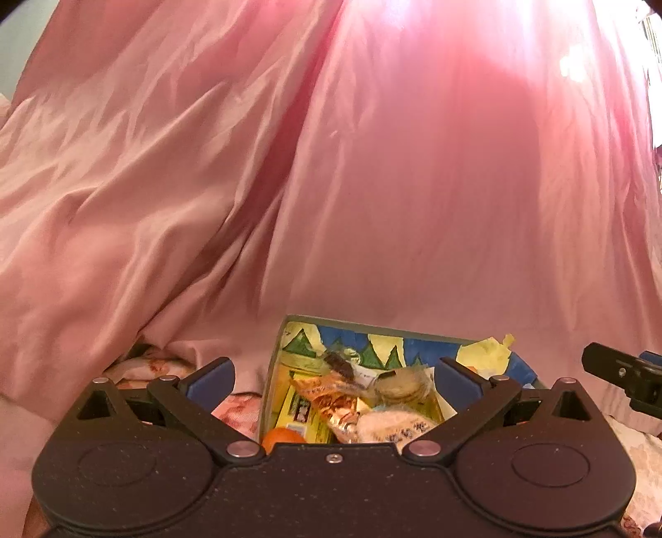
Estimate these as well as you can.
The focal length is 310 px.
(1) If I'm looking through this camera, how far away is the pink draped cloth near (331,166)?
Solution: 353 millimeters
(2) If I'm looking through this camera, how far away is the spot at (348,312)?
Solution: 447 millimeters
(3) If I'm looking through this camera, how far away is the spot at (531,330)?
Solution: 502 millimeters
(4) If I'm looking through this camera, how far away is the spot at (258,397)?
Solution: 286 millimeters
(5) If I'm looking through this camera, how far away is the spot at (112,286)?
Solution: 229 millimeters
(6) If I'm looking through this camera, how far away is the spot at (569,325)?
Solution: 477 millimeters
